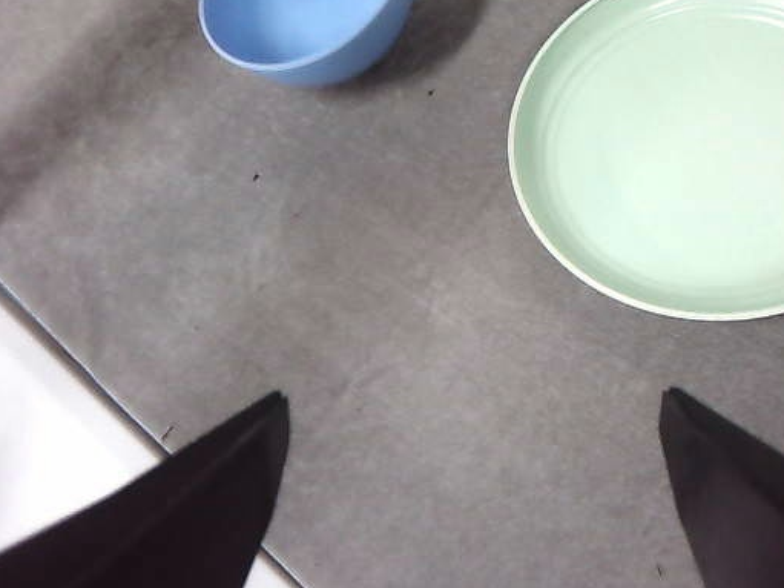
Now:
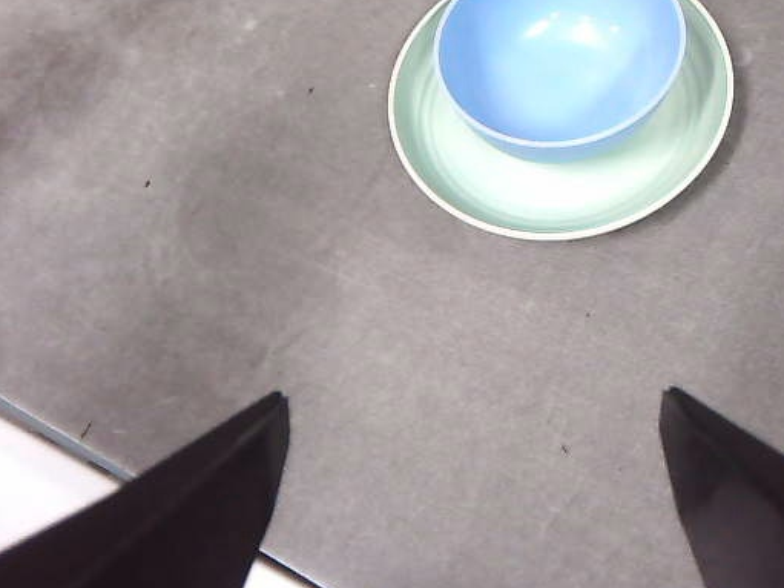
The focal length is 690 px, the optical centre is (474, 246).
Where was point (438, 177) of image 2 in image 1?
[555, 216]
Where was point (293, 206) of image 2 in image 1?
[396, 224]
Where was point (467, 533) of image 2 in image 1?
out of view
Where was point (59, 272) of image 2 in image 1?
[162, 259]
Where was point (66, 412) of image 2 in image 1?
[152, 409]
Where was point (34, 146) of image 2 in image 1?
[155, 122]
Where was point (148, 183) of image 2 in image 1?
[256, 176]
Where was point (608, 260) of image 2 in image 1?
[745, 347]
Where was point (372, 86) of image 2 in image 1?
[496, 95]
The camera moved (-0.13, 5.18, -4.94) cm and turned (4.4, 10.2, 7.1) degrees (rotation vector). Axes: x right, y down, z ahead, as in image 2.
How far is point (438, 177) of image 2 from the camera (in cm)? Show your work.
In image 1: (555, 216)
Lens distortion: small
With the camera's turn undone = (555, 216) rotated by (-4.4, -10.2, -7.1) degrees = (431, 267)
Shift in y = 267 − 177 = 90 px
Pixels from centre = 267 − 246 = 21 px
Depth = (focal length × move down − pixels from centre × move ahead) ÷ shift = (690 × 5.18 − 21 × (-4.94)) ÷ 90 = (3574.2 − (-103.74)) ÷ 90 = 3677.94 ÷ 90 = 40.9 cm
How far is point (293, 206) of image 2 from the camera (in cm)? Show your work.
In image 1: (396, 224)
Lens distortion: small
With the camera's turn undone = (396, 224) rotated by (-4.4, -10.2, -7.1) degrees = (269, 295)
Shift in y = 295 − 206 = 89 px
Pixels from centre = 295 − 246 = 49 px
Depth = (focal length × move down − pixels from centre × move ahead) ÷ shift = (690 × 5.18 − 49 × (-4.94)) ÷ 89 = (3574.2 − (-242.06)) ÷ 89 = 3816.26 ÷ 89 = 42.9 cm
